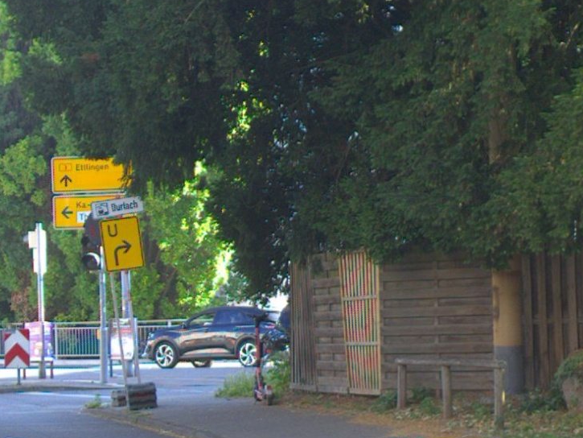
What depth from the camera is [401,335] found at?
3280cm

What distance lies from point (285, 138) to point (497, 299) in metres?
3.92

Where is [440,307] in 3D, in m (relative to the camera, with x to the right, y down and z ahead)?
(1.74, 1.02, 32.22)

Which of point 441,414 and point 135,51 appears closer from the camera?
point 441,414

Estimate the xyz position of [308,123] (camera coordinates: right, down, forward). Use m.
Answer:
(0.23, -1.29, 37.91)

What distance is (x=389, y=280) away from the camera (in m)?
33.2

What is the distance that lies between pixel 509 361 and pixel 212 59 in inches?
222

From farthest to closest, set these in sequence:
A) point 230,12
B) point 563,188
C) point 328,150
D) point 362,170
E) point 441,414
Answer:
point 362,170 → point 328,150 → point 230,12 → point 441,414 → point 563,188

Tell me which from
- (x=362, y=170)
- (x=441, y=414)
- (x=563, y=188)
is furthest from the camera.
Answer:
(x=362, y=170)

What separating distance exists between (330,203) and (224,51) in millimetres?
3397

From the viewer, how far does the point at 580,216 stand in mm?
26590

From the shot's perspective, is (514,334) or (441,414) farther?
(514,334)

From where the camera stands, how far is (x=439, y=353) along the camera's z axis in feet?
101

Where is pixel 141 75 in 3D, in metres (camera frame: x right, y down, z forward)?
(-1.74, -1.67, 32.19)

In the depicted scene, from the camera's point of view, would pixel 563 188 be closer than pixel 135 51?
Yes

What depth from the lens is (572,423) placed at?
26062 millimetres

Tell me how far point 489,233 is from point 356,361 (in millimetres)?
7396

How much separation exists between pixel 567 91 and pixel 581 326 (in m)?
3.79

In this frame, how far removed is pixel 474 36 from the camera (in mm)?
28157

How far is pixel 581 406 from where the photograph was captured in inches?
1121

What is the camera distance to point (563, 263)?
30.9 m

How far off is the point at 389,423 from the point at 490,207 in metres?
2.44

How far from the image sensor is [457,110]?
93.8 ft
